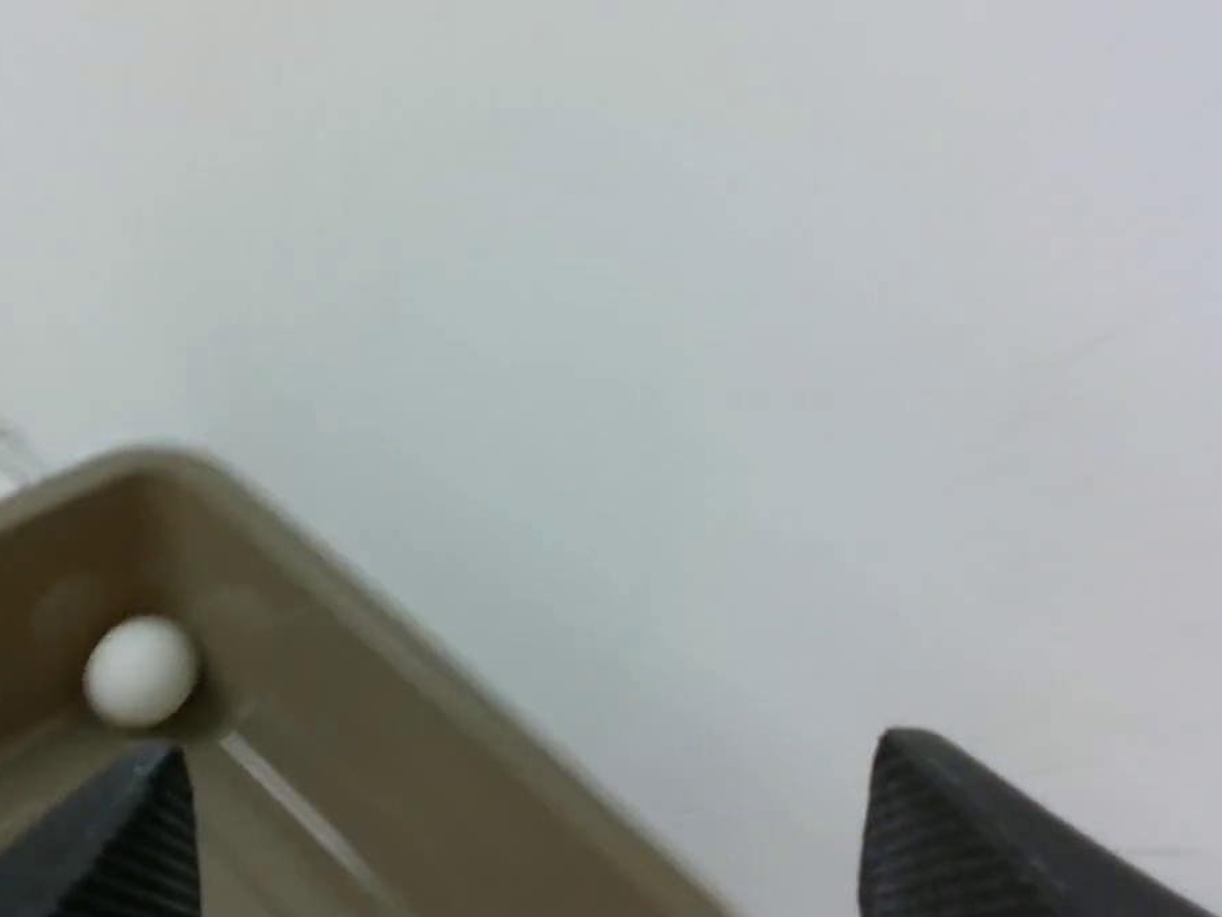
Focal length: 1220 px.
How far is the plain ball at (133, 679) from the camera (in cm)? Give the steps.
Physical size ~ 4.7 cm
Opposite edges: (98, 715), (183, 630)
Apparent size = sqrt((183 - 98)**2 + (715 - 630)**2) = 120 px
Distance = focal length * physical size / apparent size = 1220 * 4.7 / 120 = 47.8 cm
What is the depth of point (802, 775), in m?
0.35
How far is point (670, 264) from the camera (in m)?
0.30
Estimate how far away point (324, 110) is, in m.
0.35
